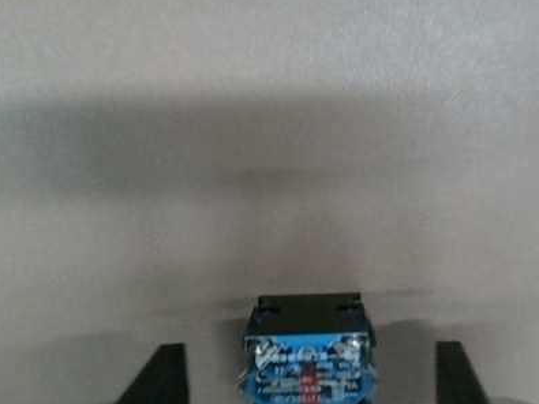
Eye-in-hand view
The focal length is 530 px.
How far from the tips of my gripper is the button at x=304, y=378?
31 mm

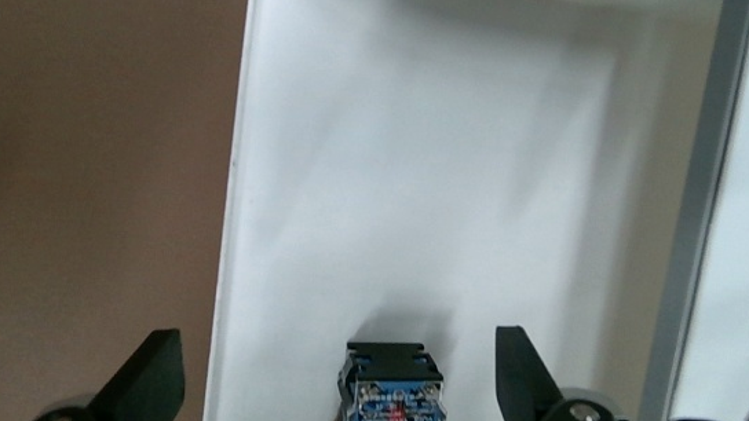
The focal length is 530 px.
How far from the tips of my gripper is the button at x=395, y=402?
50 mm

